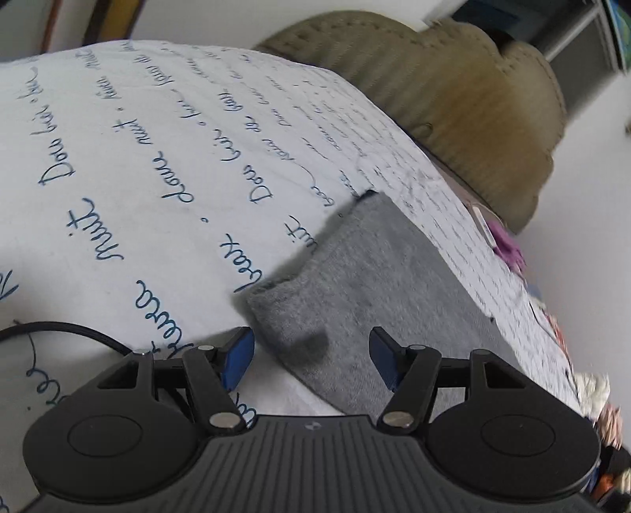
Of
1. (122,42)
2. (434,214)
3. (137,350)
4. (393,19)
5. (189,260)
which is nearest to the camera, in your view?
(137,350)

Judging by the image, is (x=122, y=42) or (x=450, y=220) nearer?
(x=122, y=42)

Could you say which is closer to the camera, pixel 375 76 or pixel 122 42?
pixel 122 42

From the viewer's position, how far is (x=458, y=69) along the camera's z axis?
802mm

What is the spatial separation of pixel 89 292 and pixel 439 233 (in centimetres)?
47.9

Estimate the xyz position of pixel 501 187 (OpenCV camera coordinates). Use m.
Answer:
(1.080, -0.417, 1.373)

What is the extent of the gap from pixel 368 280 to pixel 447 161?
3.939ft

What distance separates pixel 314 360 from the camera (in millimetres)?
166

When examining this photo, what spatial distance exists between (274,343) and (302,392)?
32 millimetres

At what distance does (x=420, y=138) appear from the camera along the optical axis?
1061 mm

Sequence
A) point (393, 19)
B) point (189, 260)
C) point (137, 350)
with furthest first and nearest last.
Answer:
point (393, 19) → point (189, 260) → point (137, 350)

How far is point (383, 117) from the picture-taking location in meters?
0.662

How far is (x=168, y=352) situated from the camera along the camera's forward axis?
0.405 feet

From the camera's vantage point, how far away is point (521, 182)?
135.8 centimetres

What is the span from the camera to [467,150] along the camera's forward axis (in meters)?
1.131

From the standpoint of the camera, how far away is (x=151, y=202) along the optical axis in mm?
159

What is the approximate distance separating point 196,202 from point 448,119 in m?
1.151

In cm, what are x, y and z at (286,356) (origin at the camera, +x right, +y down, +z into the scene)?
(-1.4, 5.3, 15.9)

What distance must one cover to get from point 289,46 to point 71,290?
889 millimetres

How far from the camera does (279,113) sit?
0.332 meters

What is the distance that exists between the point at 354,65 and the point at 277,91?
1.964ft

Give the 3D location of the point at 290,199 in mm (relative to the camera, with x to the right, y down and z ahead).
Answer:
(-17, -52, 245)

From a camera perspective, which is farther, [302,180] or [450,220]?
[450,220]
